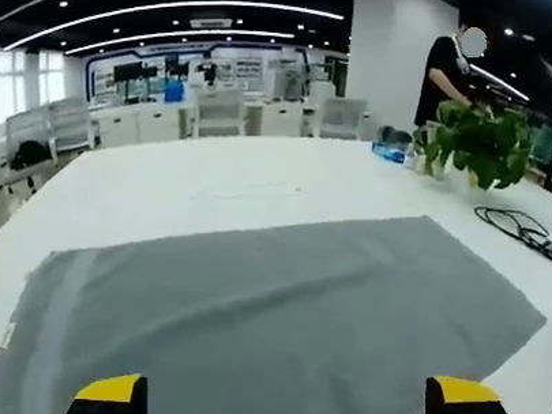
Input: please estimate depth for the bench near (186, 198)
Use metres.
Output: 0.562 metres
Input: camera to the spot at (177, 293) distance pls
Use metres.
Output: 0.312 metres
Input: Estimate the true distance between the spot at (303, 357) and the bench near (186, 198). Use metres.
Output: 0.412 metres
